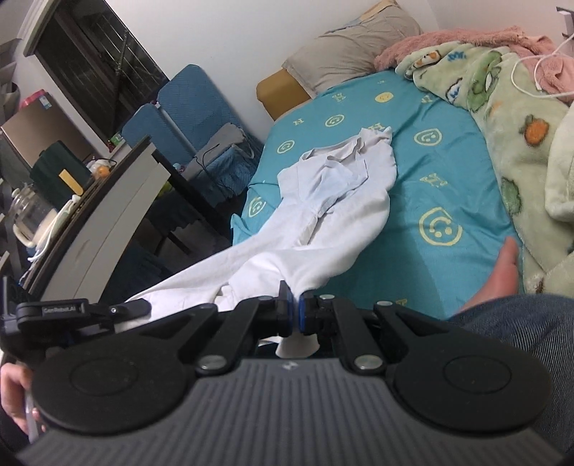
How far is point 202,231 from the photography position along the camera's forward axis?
1.768m

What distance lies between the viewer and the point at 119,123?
162.7 centimetres

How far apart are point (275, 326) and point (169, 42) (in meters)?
1.694

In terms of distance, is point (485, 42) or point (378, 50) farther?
point (378, 50)

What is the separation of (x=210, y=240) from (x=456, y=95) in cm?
151.5

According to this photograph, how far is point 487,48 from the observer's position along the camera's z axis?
469 millimetres

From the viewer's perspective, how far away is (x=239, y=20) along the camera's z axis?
3.621 feet

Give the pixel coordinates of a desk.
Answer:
[104,214]

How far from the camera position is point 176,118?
1471 mm

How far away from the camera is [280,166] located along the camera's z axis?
0.856m

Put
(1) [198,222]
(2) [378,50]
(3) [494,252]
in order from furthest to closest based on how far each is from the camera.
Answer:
(1) [198,222] > (2) [378,50] > (3) [494,252]

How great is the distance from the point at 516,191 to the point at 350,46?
1.050 metres

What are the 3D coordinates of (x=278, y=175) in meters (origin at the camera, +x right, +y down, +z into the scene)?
(-0.038, -0.136, 0.765)

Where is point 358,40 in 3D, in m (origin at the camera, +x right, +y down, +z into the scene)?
(0.306, -0.830, 0.987)

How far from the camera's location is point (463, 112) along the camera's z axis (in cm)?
55.6

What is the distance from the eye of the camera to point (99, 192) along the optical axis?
67.1 cm

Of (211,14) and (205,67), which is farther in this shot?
(205,67)

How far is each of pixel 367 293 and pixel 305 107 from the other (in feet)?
3.111
